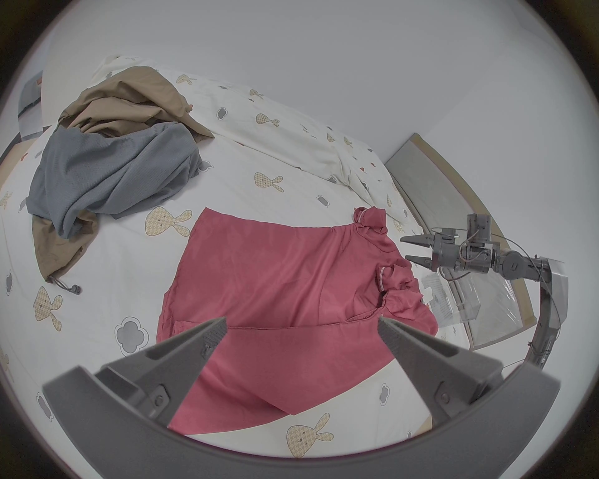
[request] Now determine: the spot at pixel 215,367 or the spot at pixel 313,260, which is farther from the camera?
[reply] The spot at pixel 313,260
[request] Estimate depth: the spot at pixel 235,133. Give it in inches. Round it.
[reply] About 17 inches
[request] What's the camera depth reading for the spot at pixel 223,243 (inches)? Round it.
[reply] About 10 inches
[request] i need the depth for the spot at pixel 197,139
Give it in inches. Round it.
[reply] About 14 inches
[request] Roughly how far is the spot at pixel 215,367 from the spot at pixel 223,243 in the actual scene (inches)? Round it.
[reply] About 7 inches
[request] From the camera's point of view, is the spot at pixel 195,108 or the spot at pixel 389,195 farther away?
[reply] The spot at pixel 389,195
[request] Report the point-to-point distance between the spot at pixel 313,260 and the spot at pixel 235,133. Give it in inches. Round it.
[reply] About 18 inches
